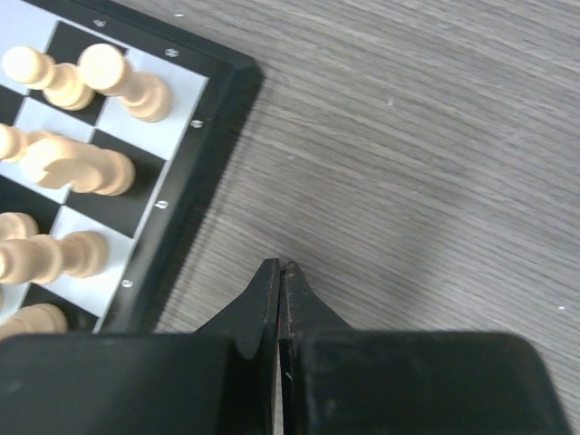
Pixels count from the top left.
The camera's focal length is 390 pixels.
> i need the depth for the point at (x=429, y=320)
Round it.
0.15 metres
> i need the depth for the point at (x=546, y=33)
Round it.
0.14 metres
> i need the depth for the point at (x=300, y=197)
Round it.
0.15 metres
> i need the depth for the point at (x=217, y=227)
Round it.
0.16 metres
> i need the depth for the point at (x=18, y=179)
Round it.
0.15 metres
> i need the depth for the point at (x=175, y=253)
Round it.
0.15 metres
